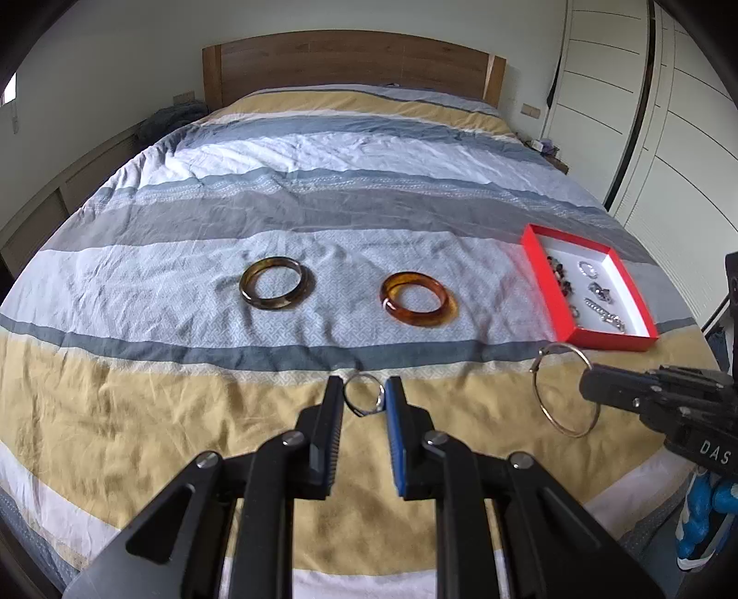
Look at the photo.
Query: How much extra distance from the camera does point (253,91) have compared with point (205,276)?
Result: 35.7 in.
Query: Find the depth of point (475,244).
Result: 15.0 in.
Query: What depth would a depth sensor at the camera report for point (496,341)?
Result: 10.8 in.
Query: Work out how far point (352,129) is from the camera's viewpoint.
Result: 31.3 in.
